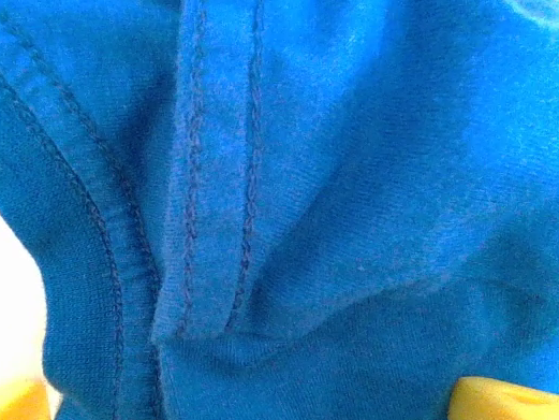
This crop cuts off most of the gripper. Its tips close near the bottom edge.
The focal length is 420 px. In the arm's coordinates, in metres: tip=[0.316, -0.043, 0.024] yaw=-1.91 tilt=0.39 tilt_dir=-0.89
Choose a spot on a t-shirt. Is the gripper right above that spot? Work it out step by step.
T-shirt: at (255, 318)
Where the gripper would land: (249, 401)
Error right in the image ≈ 0.000 m
Error up in the image ≈ 0.021 m
Image right, in the arm's axes = (cos(yaw), sin(yaw)) = (cos(-1.91), sin(-1.91)) = (-0.333, -0.943)
Image up, in the arm's axes = (-sin(yaw), cos(yaw)) = (0.943, -0.333)
Move = error right × image right + error up × image up = 0.000 × (-0.333, -0.943) + 0.021 × (0.943, -0.333) = (0.020, -0.007) m
Target = tip + move = (0.316, -0.043) + (0.020, -0.007) = (0.336, -0.050) m
Distance to move = √(0.020² + (-0.007)²) = 0.021 m
Lined up (within 0.02 m)? 0.021 ≥ 0.02, so no
